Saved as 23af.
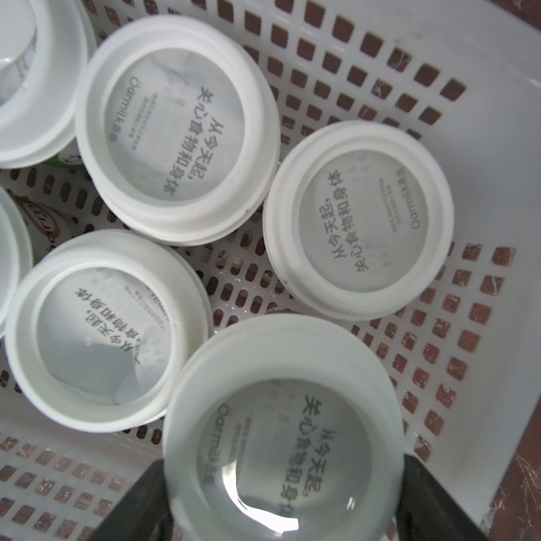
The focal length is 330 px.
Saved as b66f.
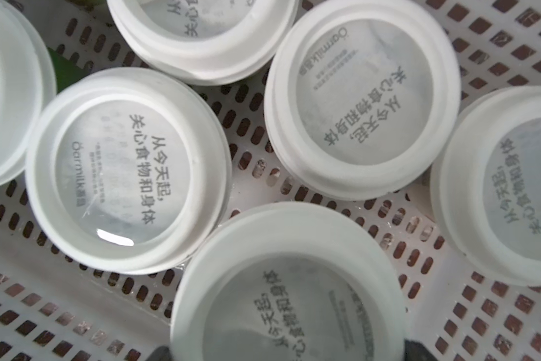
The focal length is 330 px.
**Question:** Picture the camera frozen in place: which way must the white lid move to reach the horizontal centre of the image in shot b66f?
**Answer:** left

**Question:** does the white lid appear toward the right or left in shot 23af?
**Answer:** left

